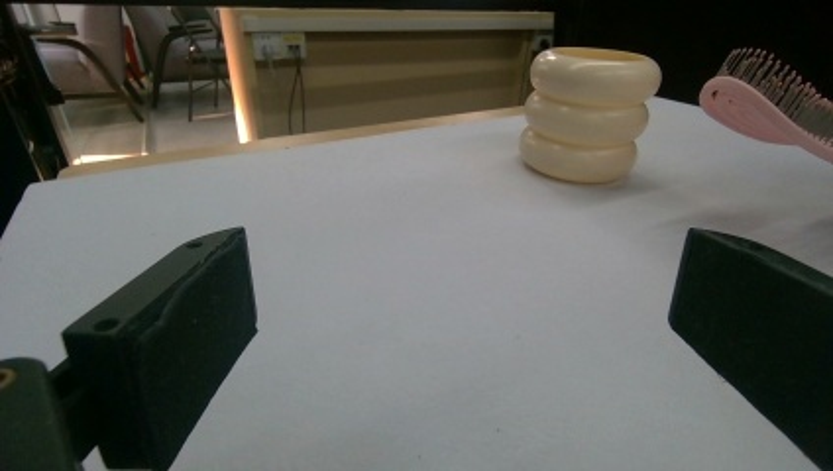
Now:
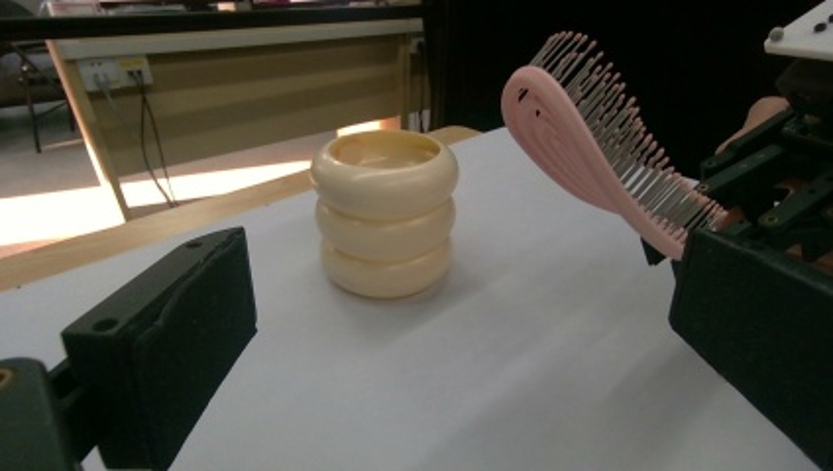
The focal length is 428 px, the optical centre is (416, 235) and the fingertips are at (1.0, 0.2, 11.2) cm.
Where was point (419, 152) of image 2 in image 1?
[625, 57]
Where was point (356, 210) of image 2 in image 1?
[569, 96]
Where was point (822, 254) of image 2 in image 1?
out of view
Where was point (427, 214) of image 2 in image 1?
[625, 109]
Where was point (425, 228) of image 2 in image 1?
[621, 122]
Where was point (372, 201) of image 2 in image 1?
[585, 87]
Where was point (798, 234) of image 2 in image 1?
out of view
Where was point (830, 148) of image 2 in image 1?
out of view
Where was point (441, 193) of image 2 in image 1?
[643, 90]
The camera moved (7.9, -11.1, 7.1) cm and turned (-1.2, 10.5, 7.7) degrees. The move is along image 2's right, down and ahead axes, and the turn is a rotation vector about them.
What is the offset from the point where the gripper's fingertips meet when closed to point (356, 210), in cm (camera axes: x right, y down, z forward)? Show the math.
Same point in image 1: (569, 96)
Lens distortion: small
Without the rotation = (569, 96) rotated by (1.2, -10.5, -7.7) degrees = (467, 79)
Shift in y = 79 - 210 = -131 px
Pixels from centre = 79 - 235 = -156 px
Depth = (focal length * move down - pixels from centre * move ahead) / shift = (428 * (-11.1) - (-156) * 7.1) / (-131) = (-4750.8 - (-1107.6)) / (-131) = -3643.2 / (-131) = 27.8 cm
Right of the camera = (x - centre x) * depth / focal length = (356 - 416) * 27.8 / 428 = -3.9 cm
Down from the camera = (y - centre y) * depth / focal length = (210 - 235) * 27.8 / 428 = -1.6 cm
Offset = (right, down, depth) - fingertips = (-3.9, -1.6, 27.8) - (1.0, 0.2, 11.2) = (-4.9, -1.8, 16.6) cm
Between the fingers? no
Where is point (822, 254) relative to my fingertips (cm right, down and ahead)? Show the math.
Same point in image 1: out of view, so can't triangulate
Depth ~ 20.4 cm
Right of the camera = (x - centre x) * depth / focal length = (822 - 416) * 20.4 / 428 = 19.4 cm
Down from the camera = (y - centre y) * depth / focal length = (254 - 235) * 20.4 / 428 = 0.9 cm
Offset = (right, down, depth) - fingertips = (19.4, 0.9, 20.4) - (1.0, 0.2, 11.2) = (18.4, 0.7, 9.2) cm
Between the fingers? no
